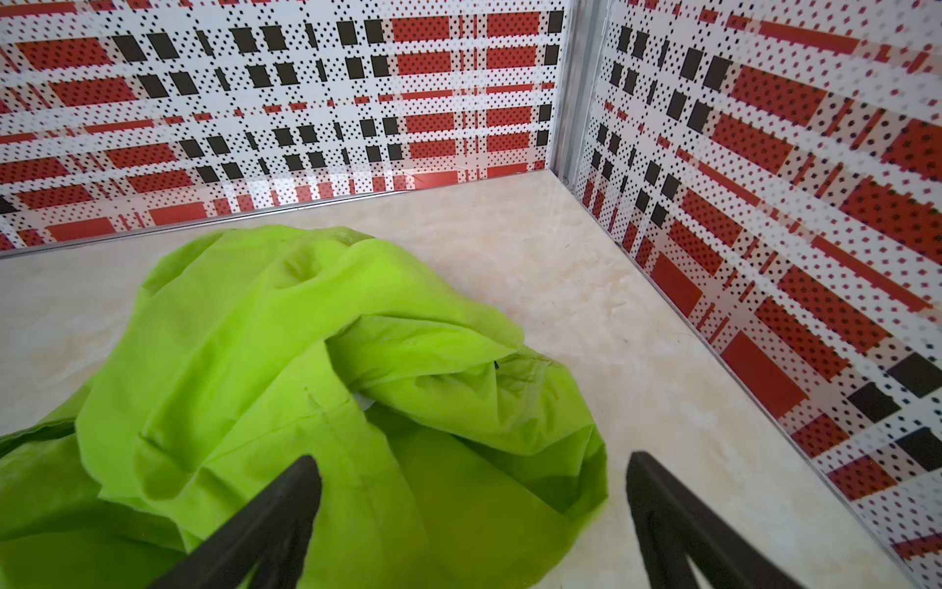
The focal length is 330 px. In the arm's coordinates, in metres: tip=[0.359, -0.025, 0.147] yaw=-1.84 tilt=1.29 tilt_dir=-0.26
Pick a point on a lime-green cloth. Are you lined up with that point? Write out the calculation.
Lime-green cloth: pixel (279, 320)
Where the gripper would land if lowered straight down: (475, 571)
Gap right in the picture: about -0.094 m
Gap up in the picture: about 0.074 m
Picture right, in the arm's axes = (cos(yaw), sin(yaw)) = (cos(-1.84), sin(-1.84)) = (-0.266, -0.964)
Picture up, in the arm's axes = (-sin(yaw), cos(yaw)) = (0.964, -0.266)
Move = gap right * picture right + gap up * picture up = -0.094 * (-0.266, -0.964) + 0.074 * (0.964, -0.266) = (0.096, 0.071) m
Goal = tip + move = (0.359, -0.025) + (0.096, 0.071) = (0.455, 0.046) m
Distance to move = sqrt(0.096^2 + 0.071^2) = 0.119 m
Lined up (within 0.02 m)? 0.119 >= 0.02, so no
